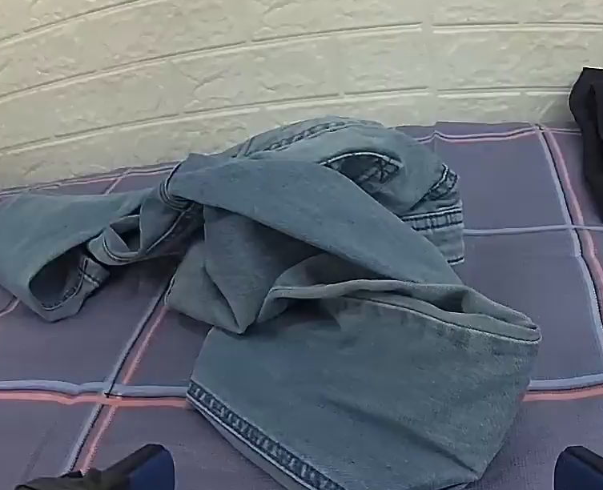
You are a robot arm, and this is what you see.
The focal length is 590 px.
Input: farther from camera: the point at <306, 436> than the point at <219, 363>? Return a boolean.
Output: false
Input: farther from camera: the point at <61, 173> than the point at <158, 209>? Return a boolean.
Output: true
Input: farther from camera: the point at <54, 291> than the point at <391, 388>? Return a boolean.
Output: true
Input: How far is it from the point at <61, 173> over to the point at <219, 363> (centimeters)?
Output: approx. 54.0 cm
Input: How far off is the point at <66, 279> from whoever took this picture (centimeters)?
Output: approx. 44.8 cm
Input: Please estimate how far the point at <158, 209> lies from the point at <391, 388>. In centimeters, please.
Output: approx. 18.7 cm
